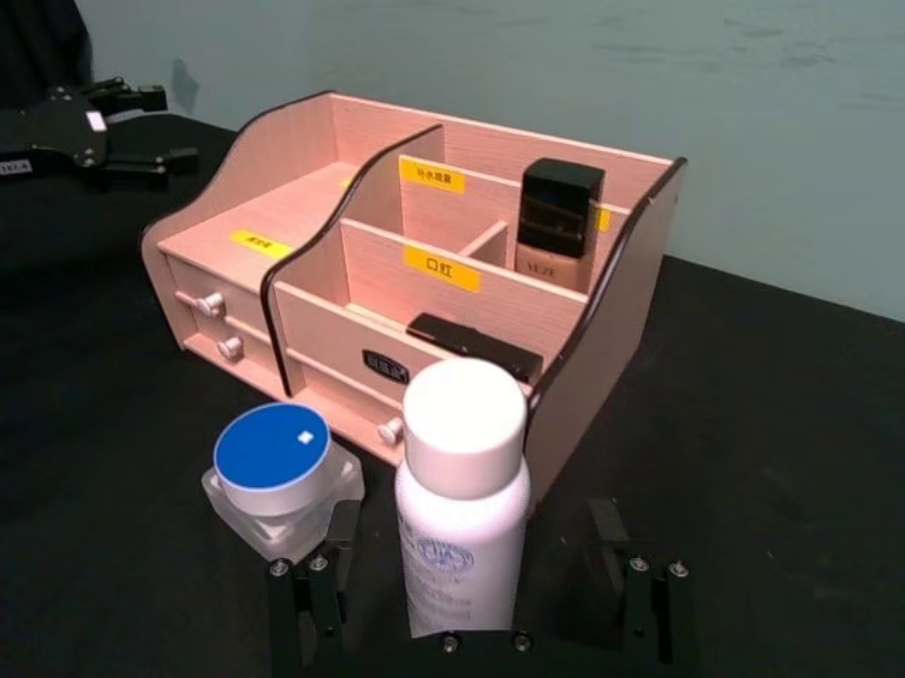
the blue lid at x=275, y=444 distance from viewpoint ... 10.2 in
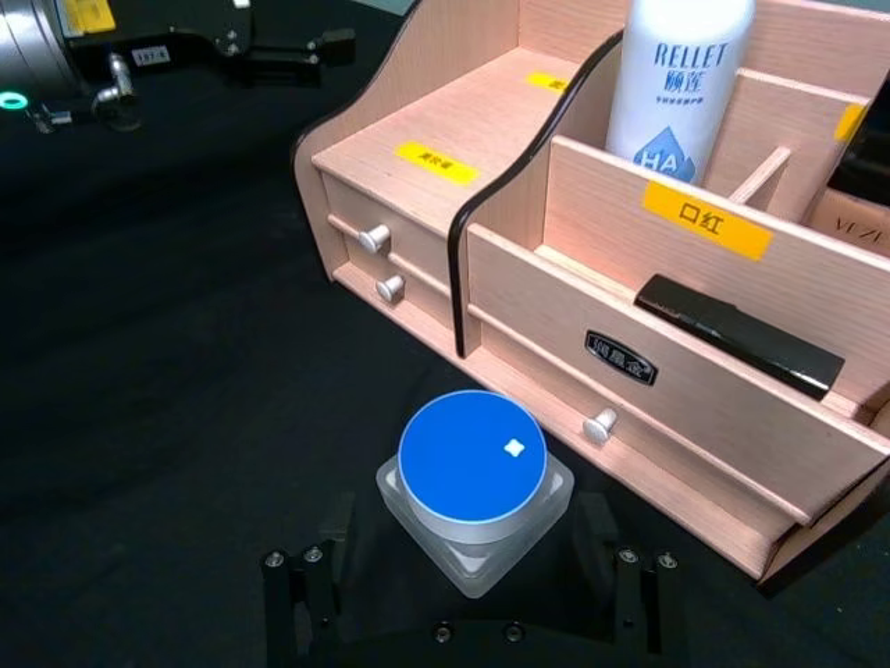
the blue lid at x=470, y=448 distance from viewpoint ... 7.8 in
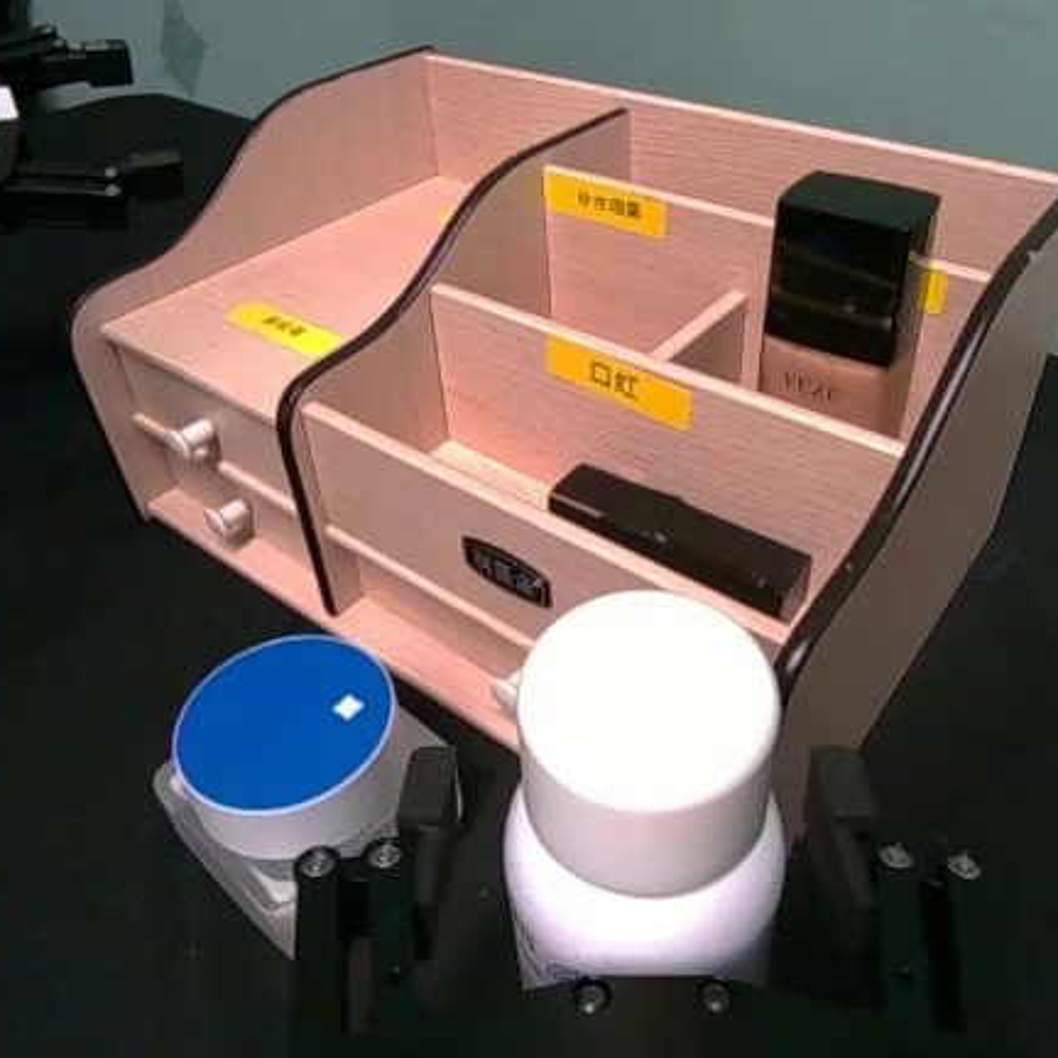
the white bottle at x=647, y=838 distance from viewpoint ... 4.7 in
